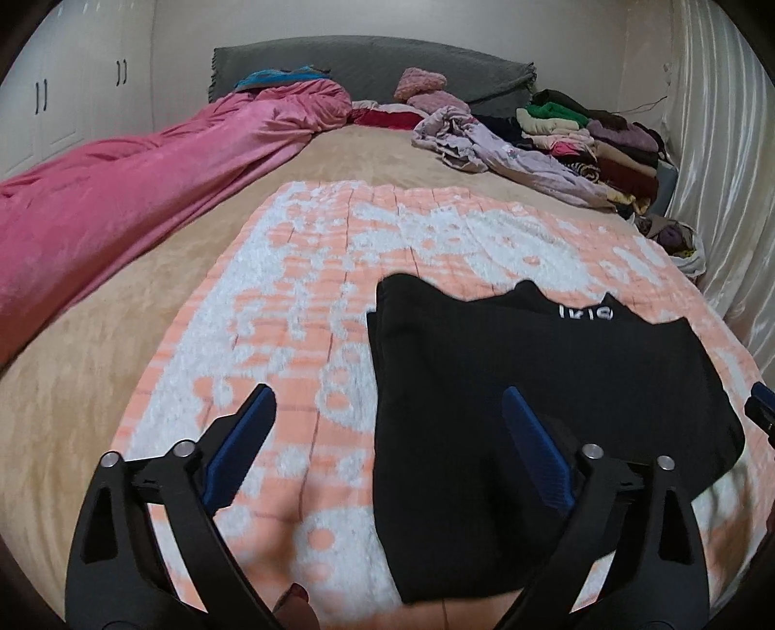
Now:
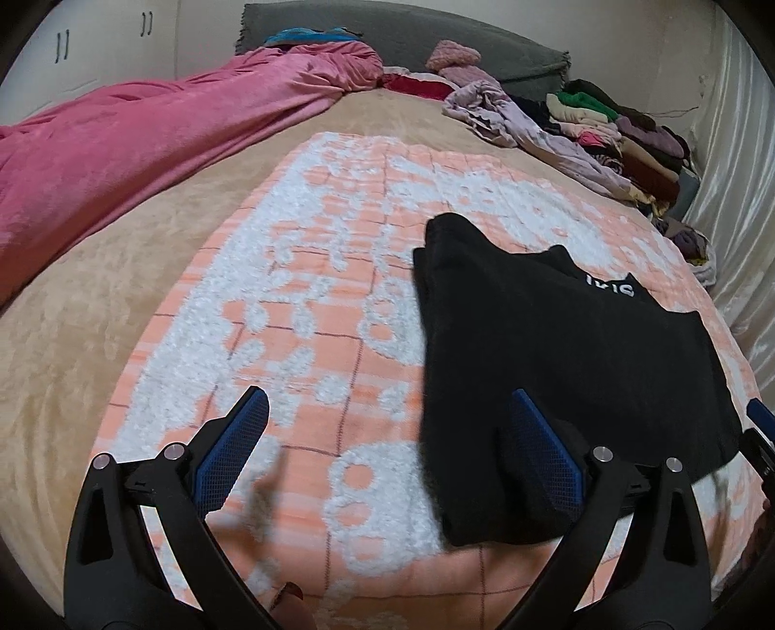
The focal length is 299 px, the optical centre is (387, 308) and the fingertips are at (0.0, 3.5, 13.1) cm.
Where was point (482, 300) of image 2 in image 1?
[432, 364]
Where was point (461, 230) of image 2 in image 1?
[411, 290]
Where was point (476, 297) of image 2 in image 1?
[426, 362]
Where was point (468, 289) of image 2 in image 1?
[417, 354]
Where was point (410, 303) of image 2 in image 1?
[366, 369]
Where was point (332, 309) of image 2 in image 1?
[291, 382]
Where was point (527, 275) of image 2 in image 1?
[488, 325]
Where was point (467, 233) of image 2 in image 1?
[418, 292]
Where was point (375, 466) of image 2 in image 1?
[335, 530]
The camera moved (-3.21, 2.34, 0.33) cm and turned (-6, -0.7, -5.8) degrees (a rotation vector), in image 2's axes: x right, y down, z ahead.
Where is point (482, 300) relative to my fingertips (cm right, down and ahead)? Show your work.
In image 1: (432, 364)
Lens distortion: small
With the camera's turn undone = (432, 364) rotated by (6, 0.7, 5.8) degrees = (431, 337)
Disparity in x = 431 − 482 = -51 px
Pixels from centre = 431 − 387 = 44 px
Depth = (focal length × move right − pixels from centre × move ahead) ÷ disparity = (299 × (-3.21) − 44 × 0.33) ÷ (-51) = (-959.79 − 14.52) ÷ (-51) = -974.31 ÷ (-51) = 19.1 cm
Right of the camera ≈ 6.3 cm
Down from the camera ≈ -0.6 cm
Offset = (right, down, depth) − fingertips = (6.3, -0.6, 19.1) − (0.0, 3.5, 13.1) = (6.3, -4.1, 6.0) cm
Would the fingertips close on that exact spot? no
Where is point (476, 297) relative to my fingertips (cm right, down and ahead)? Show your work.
In image 1: (426, 362)
Lens distortion: small
With the camera's turn undone = (426, 362) rotated by (6, 0.7, 5.8) degrees = (425, 334)
Disparity in x = 425 − 476 = -51 px
Pixels from centre = 425 − 387 = 38 px
Depth = (focal length × move right − pixels from centre × move ahead) ÷ disparity = (299 × (-3.21) − 38 × 0.33) ÷ (-51) = (-959.79 − 12.54) ÷ (-51) = -972.33 ÷ (-51) = 19.1 cm
Right of the camera ≈ 5.9 cm
Down from the camera ≈ -0.7 cm
Offset = (right, down, depth) − fingertips = (5.9, -0.7, 19.1) − (0.0, 3.5, 13.1) = (5.9, -4.2, 6.0) cm
Would the fingertips close on that exact spot? no
